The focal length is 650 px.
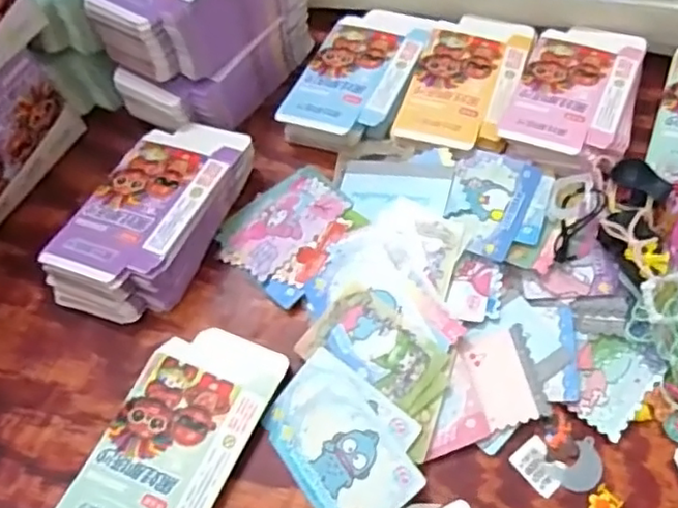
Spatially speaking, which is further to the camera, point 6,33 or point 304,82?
point 304,82

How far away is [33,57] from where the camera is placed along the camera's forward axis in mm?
516

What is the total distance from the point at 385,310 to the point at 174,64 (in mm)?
246

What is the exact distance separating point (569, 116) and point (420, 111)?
11.5 centimetres

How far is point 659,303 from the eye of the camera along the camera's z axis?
0.400 meters

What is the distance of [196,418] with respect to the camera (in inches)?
16.77

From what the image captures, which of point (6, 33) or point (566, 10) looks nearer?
point (6, 33)

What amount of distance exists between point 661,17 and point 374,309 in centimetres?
34.6

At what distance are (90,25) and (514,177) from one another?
34.1 centimetres

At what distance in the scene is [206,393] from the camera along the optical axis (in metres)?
0.433

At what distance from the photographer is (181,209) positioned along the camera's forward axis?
1.557 feet

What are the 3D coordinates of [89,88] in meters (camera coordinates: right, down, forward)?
(-0.202, -0.137, 0.574)

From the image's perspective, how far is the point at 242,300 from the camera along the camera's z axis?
0.484 m

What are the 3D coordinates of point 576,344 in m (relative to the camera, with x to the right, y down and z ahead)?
(0.156, 0.059, 0.412)

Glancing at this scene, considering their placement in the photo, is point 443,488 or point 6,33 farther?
point 6,33

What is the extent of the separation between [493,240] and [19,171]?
0.359 meters

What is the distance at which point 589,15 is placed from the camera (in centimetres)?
53.1

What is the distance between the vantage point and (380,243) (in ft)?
1.502

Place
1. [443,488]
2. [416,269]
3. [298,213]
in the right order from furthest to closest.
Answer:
[298,213], [416,269], [443,488]

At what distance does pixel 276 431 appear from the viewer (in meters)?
0.425

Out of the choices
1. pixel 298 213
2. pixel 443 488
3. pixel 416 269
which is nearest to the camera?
pixel 443 488

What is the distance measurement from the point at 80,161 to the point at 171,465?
28.1cm

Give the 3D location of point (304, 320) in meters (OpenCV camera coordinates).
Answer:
(-0.022, 0.047, 0.468)
